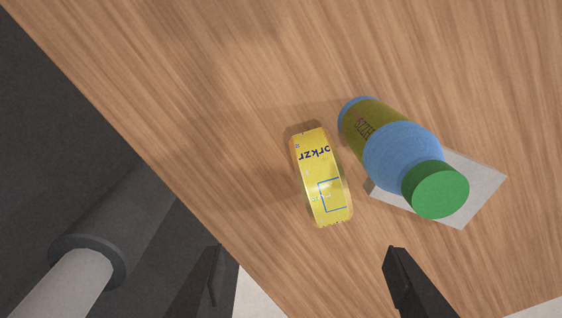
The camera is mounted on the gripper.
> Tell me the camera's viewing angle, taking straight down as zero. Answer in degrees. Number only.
25
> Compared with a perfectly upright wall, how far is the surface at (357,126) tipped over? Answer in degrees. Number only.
0
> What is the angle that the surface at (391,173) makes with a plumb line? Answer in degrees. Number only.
22
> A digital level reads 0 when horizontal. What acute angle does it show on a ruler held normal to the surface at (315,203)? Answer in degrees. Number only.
85
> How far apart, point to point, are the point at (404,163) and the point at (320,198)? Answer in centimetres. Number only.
7
